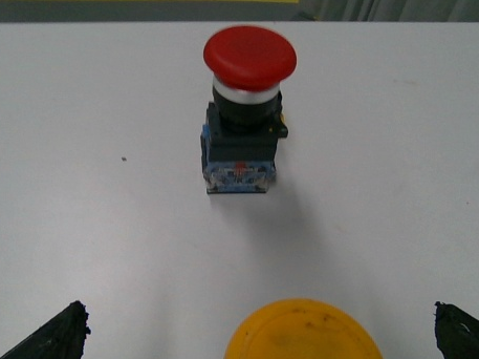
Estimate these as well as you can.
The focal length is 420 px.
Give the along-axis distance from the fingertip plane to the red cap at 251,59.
About 9.5 cm.

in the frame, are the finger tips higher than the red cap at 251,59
No.

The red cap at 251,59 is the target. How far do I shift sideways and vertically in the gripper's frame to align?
0.4 cm right, then 4.4 cm up.

